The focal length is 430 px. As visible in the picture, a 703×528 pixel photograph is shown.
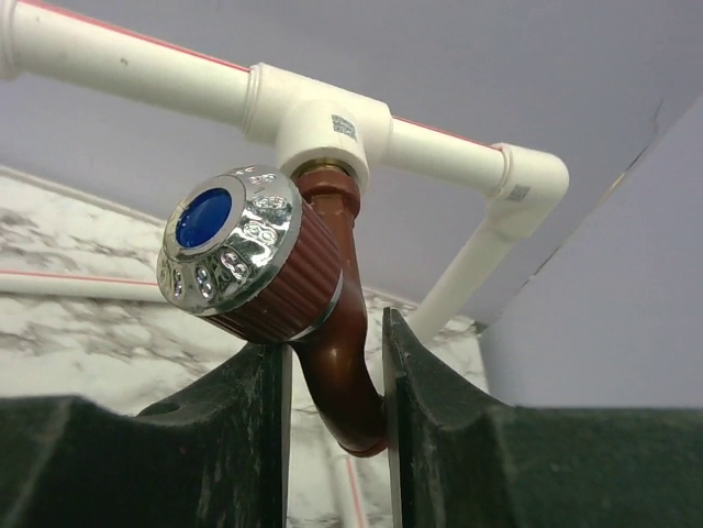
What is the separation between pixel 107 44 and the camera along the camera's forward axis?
153 mm

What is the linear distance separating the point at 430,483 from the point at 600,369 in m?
0.54

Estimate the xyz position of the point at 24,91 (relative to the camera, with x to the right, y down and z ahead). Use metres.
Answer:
(-0.416, -0.221, 0.536)

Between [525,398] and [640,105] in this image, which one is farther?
[525,398]

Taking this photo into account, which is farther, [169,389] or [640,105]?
[640,105]

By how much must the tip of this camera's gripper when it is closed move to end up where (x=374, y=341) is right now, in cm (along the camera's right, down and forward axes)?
(3.4, 9.0, 48.8)

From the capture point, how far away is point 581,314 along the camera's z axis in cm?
56.9

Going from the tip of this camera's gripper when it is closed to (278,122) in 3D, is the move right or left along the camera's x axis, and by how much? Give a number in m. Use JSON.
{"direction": "left", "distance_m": 0.026}

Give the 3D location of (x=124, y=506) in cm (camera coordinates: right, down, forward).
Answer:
(-2.5, 2.5, 4.5)

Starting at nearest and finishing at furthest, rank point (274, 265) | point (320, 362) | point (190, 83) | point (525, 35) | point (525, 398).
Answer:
point (274, 265)
point (320, 362)
point (190, 83)
point (525, 35)
point (525, 398)

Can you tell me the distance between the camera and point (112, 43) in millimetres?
154

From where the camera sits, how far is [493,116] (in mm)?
521

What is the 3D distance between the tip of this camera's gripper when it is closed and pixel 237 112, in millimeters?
97

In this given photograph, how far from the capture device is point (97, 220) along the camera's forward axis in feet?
1.96

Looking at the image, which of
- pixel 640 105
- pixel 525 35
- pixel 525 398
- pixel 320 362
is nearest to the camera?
pixel 320 362

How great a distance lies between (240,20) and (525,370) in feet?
1.94

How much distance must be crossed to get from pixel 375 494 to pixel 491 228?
0.35 meters

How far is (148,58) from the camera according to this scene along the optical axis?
15.8 cm

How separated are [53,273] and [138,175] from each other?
0.18 metres

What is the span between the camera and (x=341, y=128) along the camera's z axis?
16.9 centimetres

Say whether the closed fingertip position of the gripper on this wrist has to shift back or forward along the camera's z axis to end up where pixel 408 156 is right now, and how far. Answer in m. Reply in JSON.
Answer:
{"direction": "forward", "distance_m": 0.058}

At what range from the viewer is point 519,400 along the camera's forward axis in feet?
2.05

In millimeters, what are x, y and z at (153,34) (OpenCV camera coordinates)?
(-227, -262, 479)

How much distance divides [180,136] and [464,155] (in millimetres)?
463

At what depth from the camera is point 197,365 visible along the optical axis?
1.651 ft

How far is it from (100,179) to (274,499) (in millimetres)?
646

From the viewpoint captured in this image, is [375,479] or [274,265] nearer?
[274,265]
